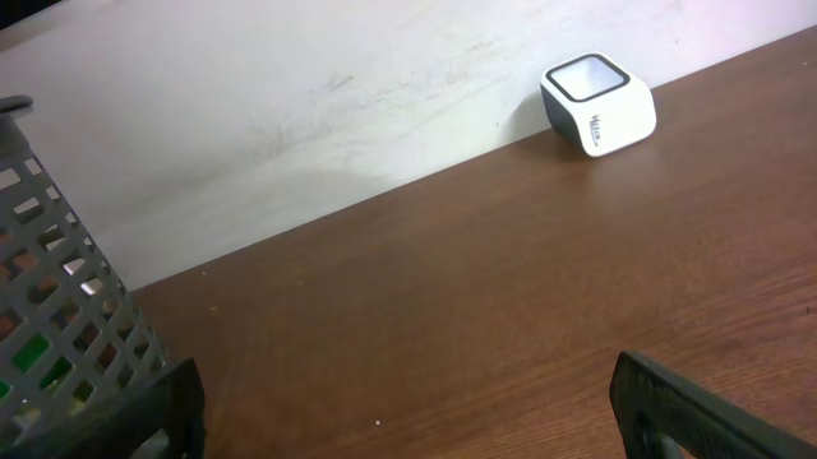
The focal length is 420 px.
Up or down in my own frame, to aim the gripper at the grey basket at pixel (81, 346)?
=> down
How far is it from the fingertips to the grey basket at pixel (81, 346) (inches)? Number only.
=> 12.3
